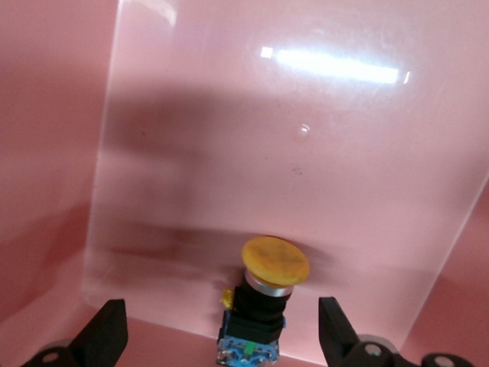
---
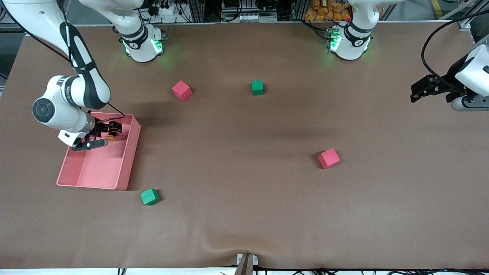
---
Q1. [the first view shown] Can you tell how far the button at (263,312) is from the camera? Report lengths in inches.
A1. 7.0 in

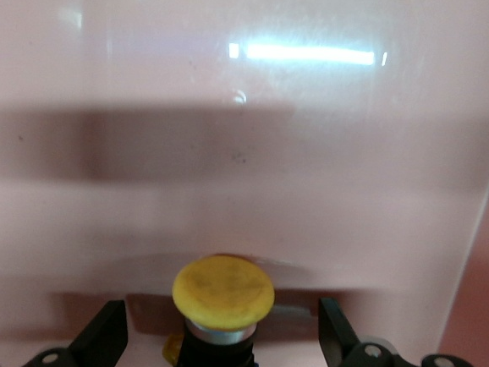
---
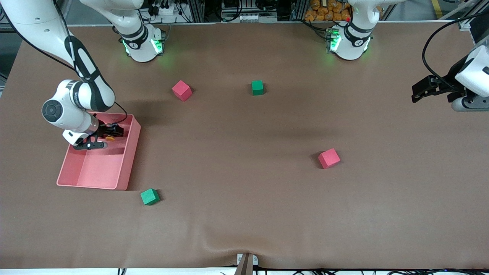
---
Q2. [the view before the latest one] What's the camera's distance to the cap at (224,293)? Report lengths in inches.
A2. 4.7 in

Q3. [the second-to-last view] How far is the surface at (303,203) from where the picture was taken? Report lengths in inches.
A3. 5.3 in

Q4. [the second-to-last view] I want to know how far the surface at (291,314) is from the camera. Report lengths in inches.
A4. 5.8 in

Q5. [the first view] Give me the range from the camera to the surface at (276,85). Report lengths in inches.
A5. 6.7 in

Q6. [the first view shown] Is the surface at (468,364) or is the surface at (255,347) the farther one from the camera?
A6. the surface at (255,347)

